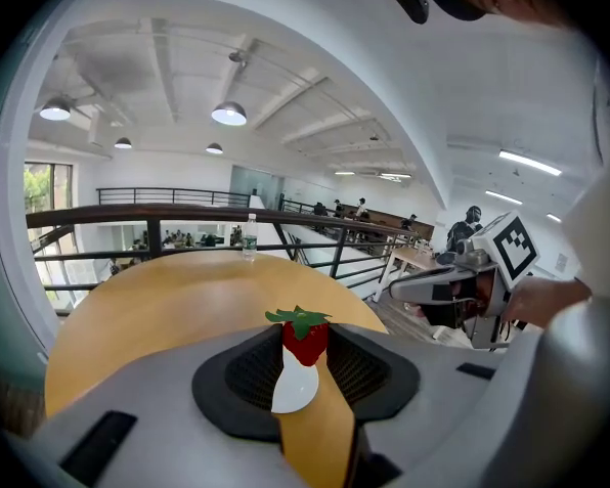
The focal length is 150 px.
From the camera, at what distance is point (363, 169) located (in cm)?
605.2

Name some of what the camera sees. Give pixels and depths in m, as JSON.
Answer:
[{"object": "plate", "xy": [294, 389], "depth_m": 0.225}, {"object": "strawberry", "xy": [305, 340], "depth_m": 0.095}]

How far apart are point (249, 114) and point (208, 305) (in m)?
6.04

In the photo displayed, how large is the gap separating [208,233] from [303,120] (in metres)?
5.18

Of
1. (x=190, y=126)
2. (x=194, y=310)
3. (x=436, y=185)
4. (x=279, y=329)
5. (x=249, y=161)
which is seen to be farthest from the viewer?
(x=249, y=161)

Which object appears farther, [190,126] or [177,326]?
[190,126]

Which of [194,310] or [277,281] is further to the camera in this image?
[277,281]

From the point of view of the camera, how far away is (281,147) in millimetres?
6242

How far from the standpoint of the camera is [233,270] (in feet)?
2.02

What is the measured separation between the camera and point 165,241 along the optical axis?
4.13 meters

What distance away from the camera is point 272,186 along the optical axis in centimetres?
699.7

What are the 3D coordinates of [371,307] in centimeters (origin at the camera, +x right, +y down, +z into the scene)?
(84.2, 80.6, 179.5)

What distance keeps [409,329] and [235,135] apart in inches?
290.58

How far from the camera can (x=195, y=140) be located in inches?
167.99

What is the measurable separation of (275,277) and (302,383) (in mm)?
432

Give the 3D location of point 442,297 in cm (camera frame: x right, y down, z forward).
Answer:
(15.6, 5.9, 13.6)

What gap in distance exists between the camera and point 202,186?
16.624 ft

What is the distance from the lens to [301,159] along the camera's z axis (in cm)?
695.9
